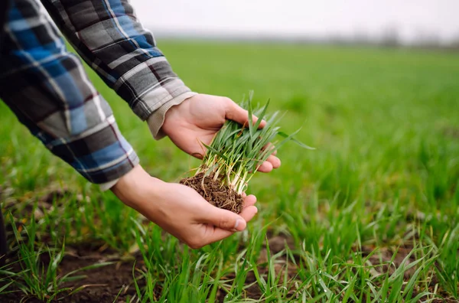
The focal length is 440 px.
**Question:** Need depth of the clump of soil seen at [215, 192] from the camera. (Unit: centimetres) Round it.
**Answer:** 55 centimeters

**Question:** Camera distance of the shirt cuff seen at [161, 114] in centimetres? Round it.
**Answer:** 58 centimeters

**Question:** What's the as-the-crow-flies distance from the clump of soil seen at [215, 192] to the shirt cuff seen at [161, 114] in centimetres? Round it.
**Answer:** 13 centimeters

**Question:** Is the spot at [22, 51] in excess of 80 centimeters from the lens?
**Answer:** no

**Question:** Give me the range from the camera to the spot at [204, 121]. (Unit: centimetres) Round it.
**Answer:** 62 centimeters

